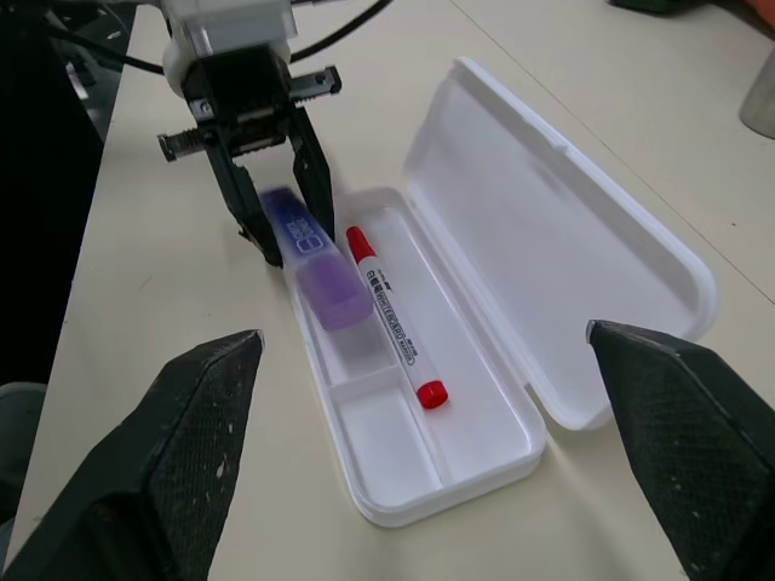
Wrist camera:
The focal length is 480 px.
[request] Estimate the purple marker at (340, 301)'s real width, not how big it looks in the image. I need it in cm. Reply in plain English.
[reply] Maybe 2.5 centimeters.
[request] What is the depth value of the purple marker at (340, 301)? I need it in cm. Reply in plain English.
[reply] Roughly 22.0 centimeters.
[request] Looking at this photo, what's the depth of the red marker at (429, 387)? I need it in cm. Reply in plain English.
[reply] About 21.9 centimeters from the camera.
